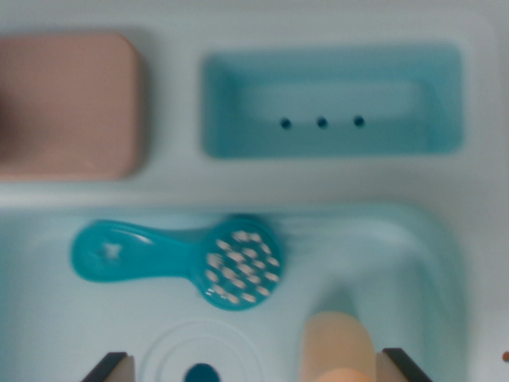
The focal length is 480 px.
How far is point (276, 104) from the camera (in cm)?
21.3
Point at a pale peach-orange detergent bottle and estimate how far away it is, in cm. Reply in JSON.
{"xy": [339, 346], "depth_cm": 17.4}
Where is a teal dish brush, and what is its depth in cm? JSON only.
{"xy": [183, 263], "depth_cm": 22.3}
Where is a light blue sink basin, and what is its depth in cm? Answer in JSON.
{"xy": [413, 263], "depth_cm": 21.8}
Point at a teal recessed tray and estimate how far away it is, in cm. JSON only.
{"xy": [334, 99], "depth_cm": 21.2}
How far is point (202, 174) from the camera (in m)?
0.172
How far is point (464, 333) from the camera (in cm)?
17.1
